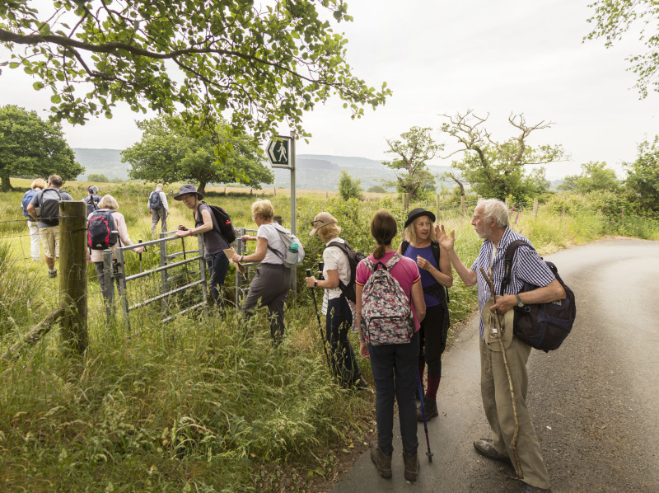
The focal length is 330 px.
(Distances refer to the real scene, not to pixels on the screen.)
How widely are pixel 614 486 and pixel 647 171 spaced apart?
2435 centimetres

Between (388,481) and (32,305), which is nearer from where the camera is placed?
(388,481)

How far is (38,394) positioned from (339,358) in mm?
2461

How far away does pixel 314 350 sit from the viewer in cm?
386

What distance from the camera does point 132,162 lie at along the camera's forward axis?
166 feet

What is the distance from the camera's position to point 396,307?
7.79 ft

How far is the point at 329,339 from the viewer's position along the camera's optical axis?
345 centimetres

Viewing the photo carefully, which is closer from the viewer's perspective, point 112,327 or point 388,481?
point 388,481

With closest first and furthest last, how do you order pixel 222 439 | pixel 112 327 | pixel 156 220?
pixel 222 439 < pixel 112 327 < pixel 156 220

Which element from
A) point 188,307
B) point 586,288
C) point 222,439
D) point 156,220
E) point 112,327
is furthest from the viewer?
point 156,220

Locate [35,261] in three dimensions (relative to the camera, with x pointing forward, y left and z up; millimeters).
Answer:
(8359, 7454, -387)

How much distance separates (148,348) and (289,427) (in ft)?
4.58

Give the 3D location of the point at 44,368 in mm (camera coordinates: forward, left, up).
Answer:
(2367, 2051, -879)

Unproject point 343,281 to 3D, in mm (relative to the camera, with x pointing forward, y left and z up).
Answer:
(3188, -132, -339)

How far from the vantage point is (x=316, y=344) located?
4.02 m

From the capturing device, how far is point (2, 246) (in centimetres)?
566

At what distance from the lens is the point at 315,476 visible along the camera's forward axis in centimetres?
252

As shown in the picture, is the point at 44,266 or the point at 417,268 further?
the point at 44,266

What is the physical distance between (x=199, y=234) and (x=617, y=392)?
5.35 metres

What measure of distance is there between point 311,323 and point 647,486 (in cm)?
345

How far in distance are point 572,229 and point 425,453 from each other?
1592cm

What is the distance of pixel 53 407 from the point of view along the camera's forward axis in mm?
2180

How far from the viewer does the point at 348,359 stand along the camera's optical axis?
11.5ft
